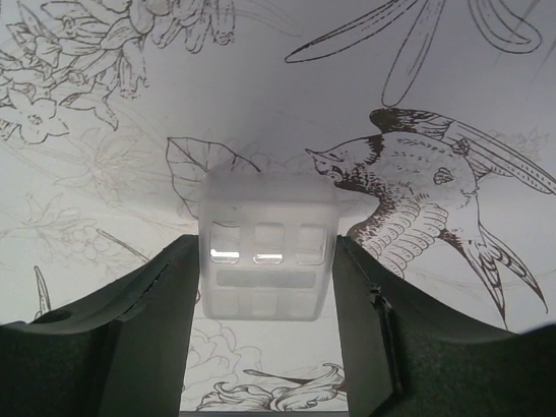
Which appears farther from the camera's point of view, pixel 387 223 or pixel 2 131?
pixel 387 223

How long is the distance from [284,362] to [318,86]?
0.482 ft

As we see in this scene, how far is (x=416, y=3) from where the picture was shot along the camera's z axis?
120 millimetres

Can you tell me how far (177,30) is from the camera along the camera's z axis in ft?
0.398

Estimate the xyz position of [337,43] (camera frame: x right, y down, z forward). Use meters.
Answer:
(0.019, -0.053, 0.126)

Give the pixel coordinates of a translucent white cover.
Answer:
(265, 226)

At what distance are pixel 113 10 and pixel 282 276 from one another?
0.341 feet

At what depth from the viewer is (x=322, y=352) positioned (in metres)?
0.210

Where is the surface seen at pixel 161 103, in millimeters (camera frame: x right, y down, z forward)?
(-40, -36, 134)

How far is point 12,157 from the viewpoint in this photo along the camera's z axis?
142 mm

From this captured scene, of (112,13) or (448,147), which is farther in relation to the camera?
(448,147)

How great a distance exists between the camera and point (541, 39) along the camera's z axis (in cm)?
12.8

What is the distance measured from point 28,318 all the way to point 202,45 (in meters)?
0.155

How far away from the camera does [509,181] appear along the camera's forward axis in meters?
0.157

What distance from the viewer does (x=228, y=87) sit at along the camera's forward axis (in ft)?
0.433

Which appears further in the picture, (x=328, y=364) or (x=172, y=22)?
(x=328, y=364)

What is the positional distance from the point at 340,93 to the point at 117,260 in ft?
0.377

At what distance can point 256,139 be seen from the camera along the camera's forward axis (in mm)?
143
